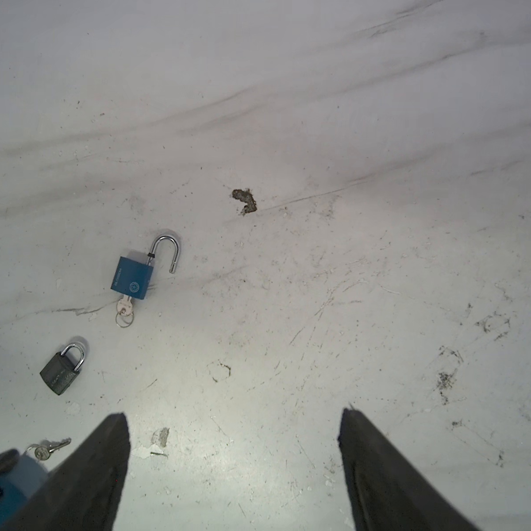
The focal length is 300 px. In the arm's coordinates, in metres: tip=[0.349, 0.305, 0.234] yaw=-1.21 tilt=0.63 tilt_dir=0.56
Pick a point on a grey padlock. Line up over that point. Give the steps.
Grey padlock: pixel (61, 370)
Going straight down, the gripper lands at: (258, 341)
Offset right in the picture ≈ -0.207 m
Offset up in the picture ≈ -0.028 m
Picture right, in the arm's axes = (cos(yaw), sin(yaw)) = (cos(-1.21), sin(-1.21)) = (0.353, -0.936)
Picture up, in the arm's axes = (-sin(yaw), cos(yaw)) = (0.936, 0.353)
Move = offset right × picture right + offset up × picture up = -0.207 × (0.353, -0.936) + (-0.028) × (0.936, 0.353) = (-0.099, 0.184) m
Goal = tip + move = (0.349, 0.305) + (-0.099, 0.184) = (0.250, 0.489) m
Length of the move = √((-0.099)² + 0.184²) = 0.209 m
Lined up already (within 0.02 m)? 0.209 ≥ 0.02, so no
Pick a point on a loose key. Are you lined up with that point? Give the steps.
Loose key: pixel (48, 448)
Going straight down, the gripper lands at: (258, 341)
Offset right in the picture ≈ -0.225 m
Offset up in the picture ≈ -0.106 m
Picture right, in the arm's axes = (cos(yaw), sin(yaw)) = (cos(-1.21), sin(-1.21)) = (0.353, -0.936)
Picture up, in the arm's axes = (-sin(yaw), cos(yaw)) = (0.936, 0.353)
Move = offset right × picture right + offset up × picture up = -0.225 × (0.353, -0.936) + (-0.106) × (0.936, 0.353) = (-0.179, 0.173) m
Goal = tip + move = (0.349, 0.305) + (-0.179, 0.173) = (0.170, 0.478) m
Length of the move = √((-0.179)² + 0.173²) = 0.249 m
Lined up (within 0.02 m)? 0.249 ≥ 0.02, so no
